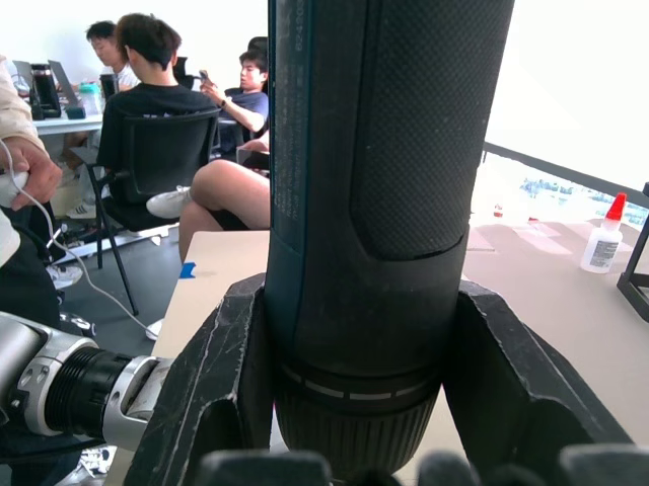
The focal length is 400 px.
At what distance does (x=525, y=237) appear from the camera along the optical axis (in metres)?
0.693

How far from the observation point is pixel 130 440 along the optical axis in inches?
9.81

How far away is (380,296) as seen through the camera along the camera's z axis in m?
0.064

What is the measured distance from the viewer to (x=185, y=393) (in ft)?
0.192

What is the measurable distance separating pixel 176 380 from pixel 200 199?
1.277m

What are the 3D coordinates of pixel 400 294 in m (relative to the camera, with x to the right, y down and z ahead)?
(0.012, 0.009, 0.065)

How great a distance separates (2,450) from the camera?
25.8cm

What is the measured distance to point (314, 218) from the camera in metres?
0.062

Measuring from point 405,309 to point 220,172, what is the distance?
1152mm

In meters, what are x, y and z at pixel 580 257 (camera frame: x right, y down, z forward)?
(0.398, 0.026, 0.623)

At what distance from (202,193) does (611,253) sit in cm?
103.2

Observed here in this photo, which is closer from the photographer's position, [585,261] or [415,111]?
[415,111]

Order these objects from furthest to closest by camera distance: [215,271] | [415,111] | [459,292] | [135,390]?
[215,271]
[135,390]
[459,292]
[415,111]

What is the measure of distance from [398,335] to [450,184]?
0.088ft

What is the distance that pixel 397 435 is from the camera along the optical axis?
0.262 feet

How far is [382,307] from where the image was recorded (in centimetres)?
6.5

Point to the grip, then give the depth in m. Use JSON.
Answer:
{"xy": [385, 152], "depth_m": 0.057}

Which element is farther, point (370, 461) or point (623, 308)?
point (623, 308)
